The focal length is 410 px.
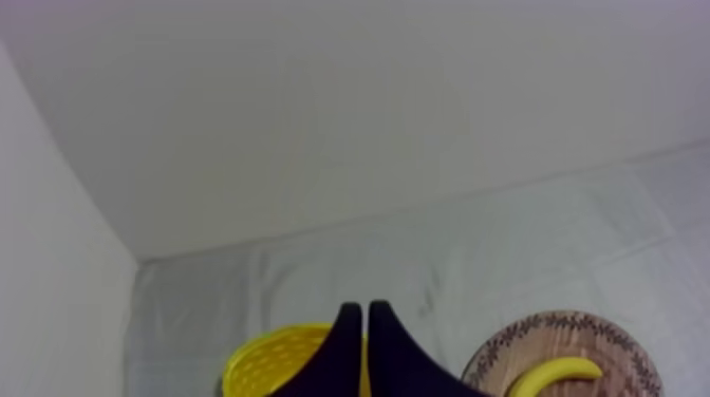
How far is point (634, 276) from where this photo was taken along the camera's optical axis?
1.909 ft

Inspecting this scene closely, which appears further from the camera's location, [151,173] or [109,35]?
[151,173]

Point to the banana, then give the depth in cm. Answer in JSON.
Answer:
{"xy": [555, 375], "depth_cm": 48.1}

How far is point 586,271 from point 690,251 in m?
0.246

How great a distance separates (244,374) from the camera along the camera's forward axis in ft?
1.534

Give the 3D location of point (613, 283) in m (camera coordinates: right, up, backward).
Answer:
(0.440, -0.139, -0.585)

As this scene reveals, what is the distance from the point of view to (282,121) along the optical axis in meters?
0.589

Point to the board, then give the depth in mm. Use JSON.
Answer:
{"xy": [626, 340], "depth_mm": 500}

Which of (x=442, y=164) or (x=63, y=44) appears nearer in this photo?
(x=63, y=44)

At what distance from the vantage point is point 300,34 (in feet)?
1.688

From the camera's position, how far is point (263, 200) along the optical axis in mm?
676

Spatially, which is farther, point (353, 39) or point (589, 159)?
point (589, 159)

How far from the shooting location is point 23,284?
384 mm

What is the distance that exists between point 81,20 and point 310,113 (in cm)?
37.6

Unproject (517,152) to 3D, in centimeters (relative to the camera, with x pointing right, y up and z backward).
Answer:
(29.6, 9.0, -70.1)

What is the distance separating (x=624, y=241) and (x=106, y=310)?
0.916 m

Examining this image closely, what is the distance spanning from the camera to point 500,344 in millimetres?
544

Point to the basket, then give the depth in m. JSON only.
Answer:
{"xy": [259, 363], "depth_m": 0.488}

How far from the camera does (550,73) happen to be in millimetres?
602

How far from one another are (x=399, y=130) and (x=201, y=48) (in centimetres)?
32.4
